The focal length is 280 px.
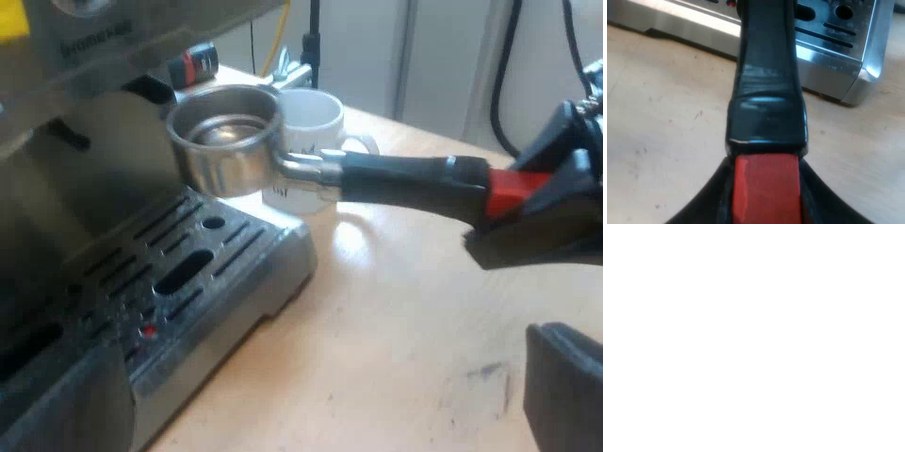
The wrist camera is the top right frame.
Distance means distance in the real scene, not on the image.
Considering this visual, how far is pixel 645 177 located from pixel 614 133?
58mm

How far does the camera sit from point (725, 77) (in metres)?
0.326

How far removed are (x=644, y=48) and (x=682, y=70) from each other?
0.052m

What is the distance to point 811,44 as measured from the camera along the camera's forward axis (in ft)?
0.932

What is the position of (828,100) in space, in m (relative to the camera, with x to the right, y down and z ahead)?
(0.078, -0.019, 0.327)

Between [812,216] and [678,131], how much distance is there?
0.245 m

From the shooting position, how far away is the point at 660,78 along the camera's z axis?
0.319 meters

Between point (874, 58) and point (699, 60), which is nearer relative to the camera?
point (874, 58)

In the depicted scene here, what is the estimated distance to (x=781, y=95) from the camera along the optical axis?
9.8 cm

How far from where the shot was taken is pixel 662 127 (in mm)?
297

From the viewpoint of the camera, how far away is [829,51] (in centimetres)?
28.2

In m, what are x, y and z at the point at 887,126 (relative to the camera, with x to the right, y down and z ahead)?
(0.143, 0.011, 0.321)

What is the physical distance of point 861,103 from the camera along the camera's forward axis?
1.079ft

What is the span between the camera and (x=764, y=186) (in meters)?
0.087

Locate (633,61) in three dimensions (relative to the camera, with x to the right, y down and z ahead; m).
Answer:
(-0.143, -0.063, 0.324)

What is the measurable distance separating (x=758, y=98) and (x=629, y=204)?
22.5 centimetres

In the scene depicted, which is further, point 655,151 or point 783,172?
point 655,151

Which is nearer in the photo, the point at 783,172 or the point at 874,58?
the point at 783,172

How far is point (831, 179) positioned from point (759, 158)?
0.221 meters

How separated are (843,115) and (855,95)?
4.1 centimetres

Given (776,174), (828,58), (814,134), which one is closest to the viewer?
(776,174)

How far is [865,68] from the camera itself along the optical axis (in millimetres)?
276

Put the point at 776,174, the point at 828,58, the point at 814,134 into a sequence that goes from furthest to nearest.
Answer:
the point at 814,134
the point at 828,58
the point at 776,174
